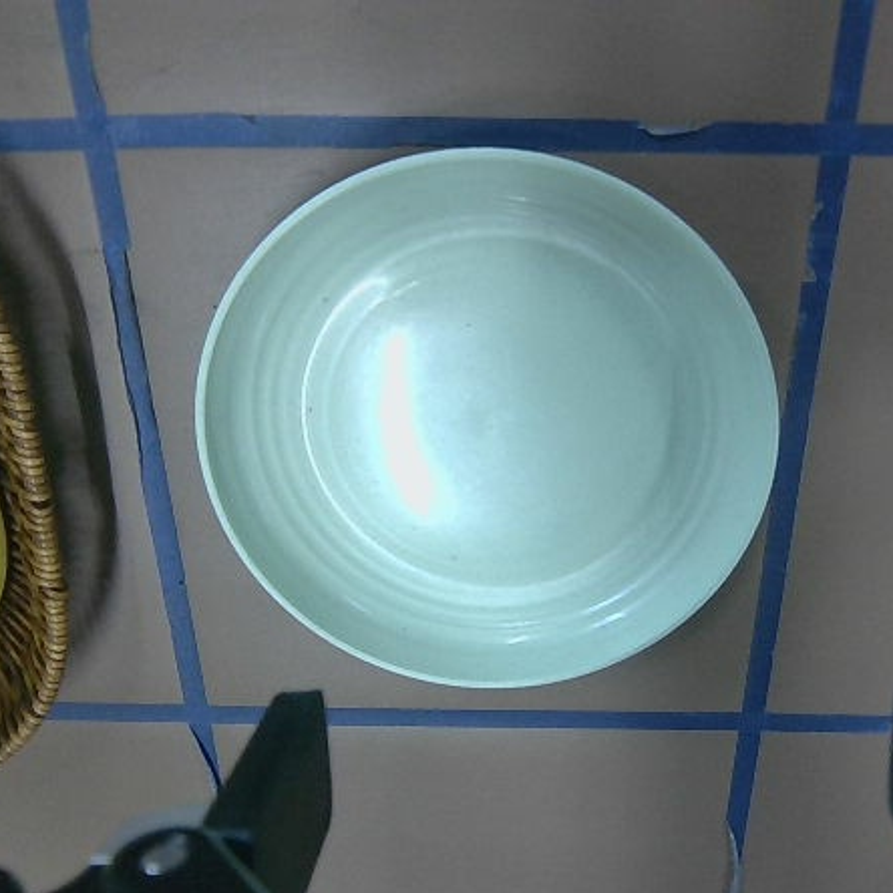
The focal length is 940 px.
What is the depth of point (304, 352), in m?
0.320
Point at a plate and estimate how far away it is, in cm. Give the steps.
Location: (487, 413)
Endpoints: (198, 418), (777, 418)
Size in pixels = 777 - 198 = 579 px
Physical size ~ 19.3 cm
Depth = focal length * physical size / size in pixels = 940 * 19.3 / 579 = 31.3 cm
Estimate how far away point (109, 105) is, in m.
0.294
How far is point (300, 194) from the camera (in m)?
0.305
